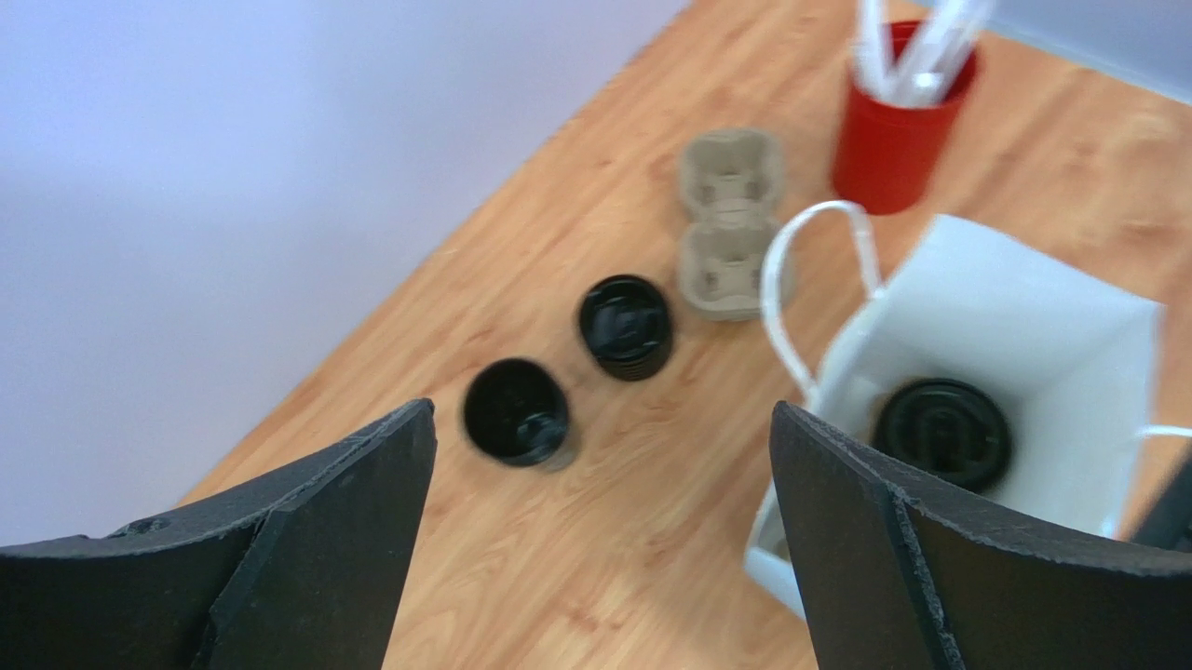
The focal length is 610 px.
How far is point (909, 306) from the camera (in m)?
0.385
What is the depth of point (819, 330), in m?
0.599
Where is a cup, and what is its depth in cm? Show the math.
Position in the image: (891, 138)
Endpoints: (844, 117), (948, 134)
Apparent size = sqrt((948 - 844)^2 + (134 - 117)^2) = 105 px
Actual size ≈ 8.9 cm
Distance from the camera = focal length * actual size / apparent size = 610 * 8.9 / 105 = 51.7 cm
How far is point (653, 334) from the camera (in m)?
0.565
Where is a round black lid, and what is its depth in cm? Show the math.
Position in the image: (627, 333)
Endpoints: (609, 277), (643, 377)
Apparent size = sqrt((643 - 609)^2 + (377 - 277)^2) = 106 px
Actual size ≈ 10.1 cm
Distance from the camera = focal length * actual size / apparent size = 610 * 10.1 / 106 = 58.1 cm
